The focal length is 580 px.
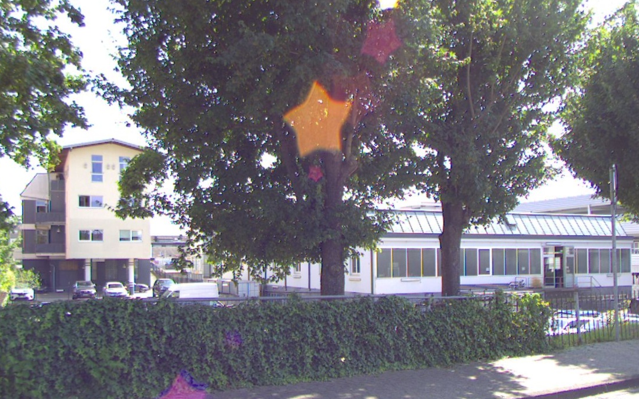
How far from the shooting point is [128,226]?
5866 cm

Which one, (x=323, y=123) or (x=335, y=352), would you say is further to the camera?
(x=323, y=123)

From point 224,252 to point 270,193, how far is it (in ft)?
9.95

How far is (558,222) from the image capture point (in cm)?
4903

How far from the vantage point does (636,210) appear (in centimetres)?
1515

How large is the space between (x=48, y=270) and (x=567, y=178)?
199 ft

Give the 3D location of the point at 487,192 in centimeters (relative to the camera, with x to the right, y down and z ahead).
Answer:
(286, -11, 1024)

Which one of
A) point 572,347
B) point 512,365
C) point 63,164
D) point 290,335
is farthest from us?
point 63,164

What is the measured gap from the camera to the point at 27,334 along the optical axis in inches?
221

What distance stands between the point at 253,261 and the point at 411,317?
2646 millimetres

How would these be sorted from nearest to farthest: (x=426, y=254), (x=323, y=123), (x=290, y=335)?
(x=290, y=335)
(x=323, y=123)
(x=426, y=254)

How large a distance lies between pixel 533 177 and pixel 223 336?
7341 millimetres

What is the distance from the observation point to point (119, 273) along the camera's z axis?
6594 centimetres

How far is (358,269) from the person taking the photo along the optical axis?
41.1 meters

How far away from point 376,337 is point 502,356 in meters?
1.98

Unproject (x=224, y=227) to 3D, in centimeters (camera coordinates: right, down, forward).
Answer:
(-160, 45, 959)

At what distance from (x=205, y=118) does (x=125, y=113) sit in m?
1.86

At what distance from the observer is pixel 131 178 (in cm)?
1074

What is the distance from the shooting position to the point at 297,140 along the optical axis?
32.9ft

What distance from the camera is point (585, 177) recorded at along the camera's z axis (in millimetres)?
13932

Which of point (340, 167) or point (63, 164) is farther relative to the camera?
point (63, 164)

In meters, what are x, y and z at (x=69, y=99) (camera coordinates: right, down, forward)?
(-3.93, -1.51, 8.96)

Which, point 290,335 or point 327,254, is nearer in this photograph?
point 290,335
